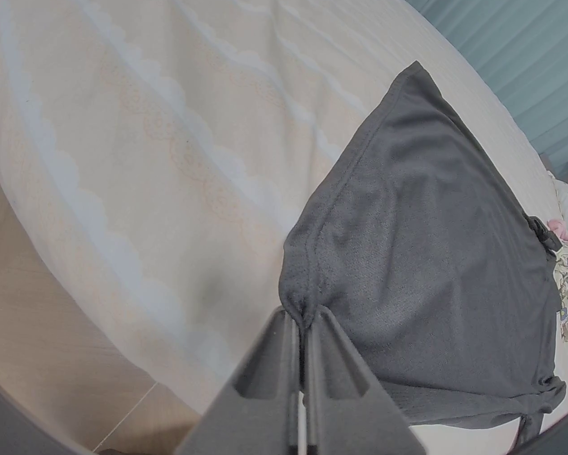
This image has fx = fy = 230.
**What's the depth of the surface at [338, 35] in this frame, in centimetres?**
24 cm from the camera.

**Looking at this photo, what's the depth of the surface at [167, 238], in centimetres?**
That's 11 cm.

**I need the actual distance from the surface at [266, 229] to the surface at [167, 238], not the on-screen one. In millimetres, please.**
~51 mm

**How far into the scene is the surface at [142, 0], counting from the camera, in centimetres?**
About 13 cm.

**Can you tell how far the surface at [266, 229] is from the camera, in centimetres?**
13 cm from the camera.

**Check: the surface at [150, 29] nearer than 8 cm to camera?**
No.

